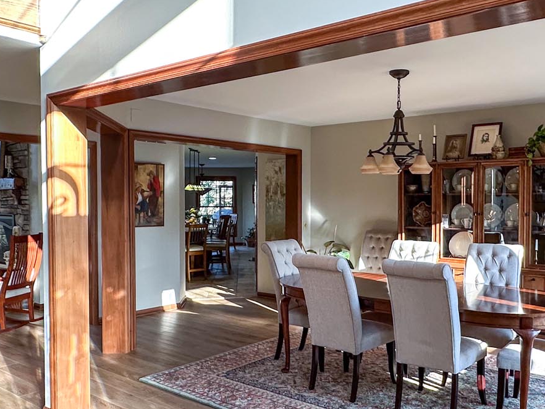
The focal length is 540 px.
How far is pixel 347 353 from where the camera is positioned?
393cm

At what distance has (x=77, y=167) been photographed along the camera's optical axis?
352 cm

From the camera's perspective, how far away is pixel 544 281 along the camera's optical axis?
490cm

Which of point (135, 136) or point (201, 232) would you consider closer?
point (135, 136)

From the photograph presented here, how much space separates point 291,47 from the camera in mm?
2118

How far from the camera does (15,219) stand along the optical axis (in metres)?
7.57

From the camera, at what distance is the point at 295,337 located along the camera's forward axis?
5403 mm

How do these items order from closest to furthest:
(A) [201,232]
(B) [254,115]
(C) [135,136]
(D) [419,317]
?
(D) [419,317] < (C) [135,136] < (B) [254,115] < (A) [201,232]

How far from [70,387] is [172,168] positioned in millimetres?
3824

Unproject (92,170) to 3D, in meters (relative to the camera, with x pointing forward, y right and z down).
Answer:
(5.89, -1.92, -0.36)

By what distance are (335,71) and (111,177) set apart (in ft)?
7.44

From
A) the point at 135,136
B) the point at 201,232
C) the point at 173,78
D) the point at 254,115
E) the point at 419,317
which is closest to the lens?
the point at 173,78

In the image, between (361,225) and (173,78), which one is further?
(361,225)

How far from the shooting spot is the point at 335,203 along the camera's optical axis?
23.3 ft

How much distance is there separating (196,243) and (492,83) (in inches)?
261

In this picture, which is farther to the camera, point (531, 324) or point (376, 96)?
point (376, 96)

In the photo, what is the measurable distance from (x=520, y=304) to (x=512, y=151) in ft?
7.73

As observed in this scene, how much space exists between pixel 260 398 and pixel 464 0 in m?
3.00

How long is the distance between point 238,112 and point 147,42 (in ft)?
11.0

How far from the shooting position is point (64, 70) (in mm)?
3349

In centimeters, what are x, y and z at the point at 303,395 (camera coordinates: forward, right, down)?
(382, 22, 137)

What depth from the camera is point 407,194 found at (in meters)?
6.05

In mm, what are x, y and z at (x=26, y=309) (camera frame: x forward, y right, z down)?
(7054, -3127, 1350)
